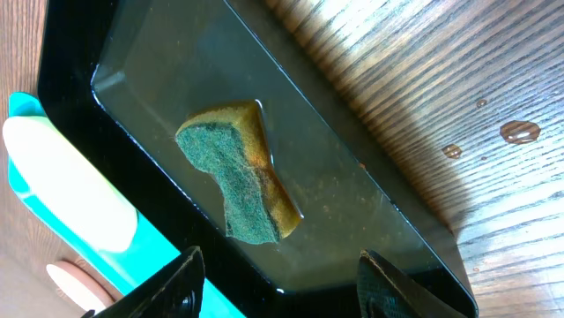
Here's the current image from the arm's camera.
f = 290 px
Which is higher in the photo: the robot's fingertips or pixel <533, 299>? the robot's fingertips
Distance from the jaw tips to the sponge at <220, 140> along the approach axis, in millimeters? 81
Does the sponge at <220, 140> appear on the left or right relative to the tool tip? left
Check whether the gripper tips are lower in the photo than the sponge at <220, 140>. yes
